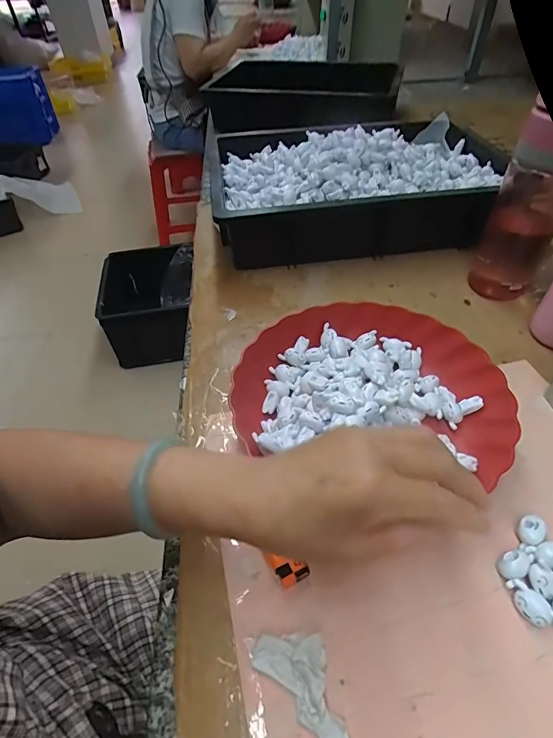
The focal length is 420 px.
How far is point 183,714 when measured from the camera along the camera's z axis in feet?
0.860

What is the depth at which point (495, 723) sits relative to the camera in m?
0.251

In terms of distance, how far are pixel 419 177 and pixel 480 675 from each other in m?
0.638

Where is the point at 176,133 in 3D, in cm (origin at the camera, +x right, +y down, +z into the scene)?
(-47.7, -112.0, 199.0)

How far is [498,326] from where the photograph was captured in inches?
20.15

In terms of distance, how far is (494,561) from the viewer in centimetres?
31.5

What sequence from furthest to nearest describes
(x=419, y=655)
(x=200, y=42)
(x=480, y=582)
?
(x=200, y=42) > (x=480, y=582) > (x=419, y=655)

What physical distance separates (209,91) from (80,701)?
127.3 centimetres

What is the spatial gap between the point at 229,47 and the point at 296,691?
233.1cm

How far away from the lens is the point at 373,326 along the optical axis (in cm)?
47.2

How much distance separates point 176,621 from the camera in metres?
0.300

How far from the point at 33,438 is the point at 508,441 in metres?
0.371

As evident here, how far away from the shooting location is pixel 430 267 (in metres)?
0.609

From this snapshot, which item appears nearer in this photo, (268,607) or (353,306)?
(268,607)

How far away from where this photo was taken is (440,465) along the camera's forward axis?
232mm

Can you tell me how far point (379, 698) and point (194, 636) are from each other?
0.126 meters

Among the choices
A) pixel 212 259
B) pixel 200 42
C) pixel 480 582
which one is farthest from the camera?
pixel 200 42

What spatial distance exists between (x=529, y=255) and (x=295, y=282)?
0.292m

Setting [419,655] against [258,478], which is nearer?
[258,478]

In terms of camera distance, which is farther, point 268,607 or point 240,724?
point 268,607

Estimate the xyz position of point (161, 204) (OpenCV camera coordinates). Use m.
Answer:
(-0.734, -1.048, 2.665)

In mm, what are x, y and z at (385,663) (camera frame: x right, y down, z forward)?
(71, 193, 273)

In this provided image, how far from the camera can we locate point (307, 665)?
257 mm
